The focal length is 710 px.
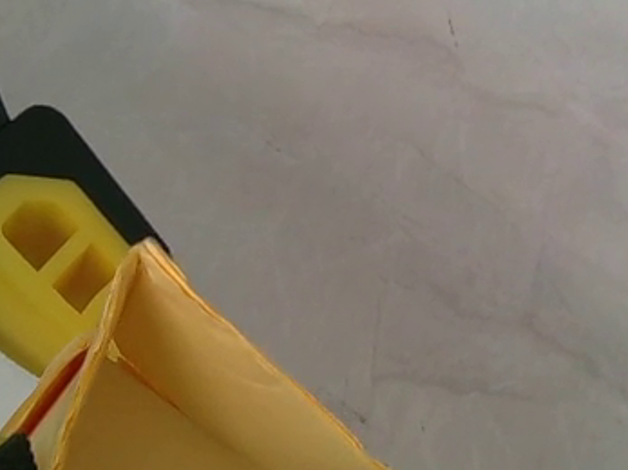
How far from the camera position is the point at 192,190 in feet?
1.023

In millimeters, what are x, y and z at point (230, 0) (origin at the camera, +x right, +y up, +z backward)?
(-42, 118, -355)

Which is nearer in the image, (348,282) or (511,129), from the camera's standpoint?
(348,282)

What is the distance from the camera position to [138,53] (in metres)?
0.338

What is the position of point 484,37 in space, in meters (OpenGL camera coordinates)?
(0.087, 0.102, -0.356)

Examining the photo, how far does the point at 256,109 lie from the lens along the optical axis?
331 mm

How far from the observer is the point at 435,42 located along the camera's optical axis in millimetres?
352

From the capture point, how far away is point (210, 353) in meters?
0.092

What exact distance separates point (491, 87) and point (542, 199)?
0.063m

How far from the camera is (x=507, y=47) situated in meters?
0.354

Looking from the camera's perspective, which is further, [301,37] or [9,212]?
[301,37]

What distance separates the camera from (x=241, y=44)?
344 millimetres

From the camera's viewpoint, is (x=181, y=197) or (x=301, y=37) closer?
(x=181, y=197)

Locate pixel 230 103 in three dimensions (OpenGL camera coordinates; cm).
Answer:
(-3.8, 6.1, -33.1)

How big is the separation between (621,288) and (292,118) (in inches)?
6.53

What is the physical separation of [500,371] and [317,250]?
0.297ft

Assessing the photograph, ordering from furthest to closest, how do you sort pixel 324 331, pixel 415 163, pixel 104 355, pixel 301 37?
1. pixel 301 37
2. pixel 415 163
3. pixel 324 331
4. pixel 104 355

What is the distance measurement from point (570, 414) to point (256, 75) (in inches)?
8.08

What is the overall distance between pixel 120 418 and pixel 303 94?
0.248 meters

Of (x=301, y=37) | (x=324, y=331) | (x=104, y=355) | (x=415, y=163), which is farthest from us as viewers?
(x=301, y=37)

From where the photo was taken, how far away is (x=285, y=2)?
35.6 cm

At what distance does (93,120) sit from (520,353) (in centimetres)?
21.3

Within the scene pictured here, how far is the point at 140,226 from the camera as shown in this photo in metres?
0.134
